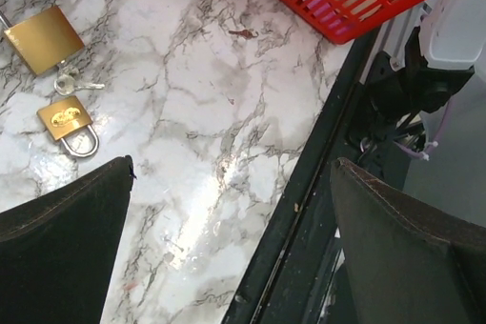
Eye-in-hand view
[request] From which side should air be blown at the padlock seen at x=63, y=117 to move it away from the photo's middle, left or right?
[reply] right
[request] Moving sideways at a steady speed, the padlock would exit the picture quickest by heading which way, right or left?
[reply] left
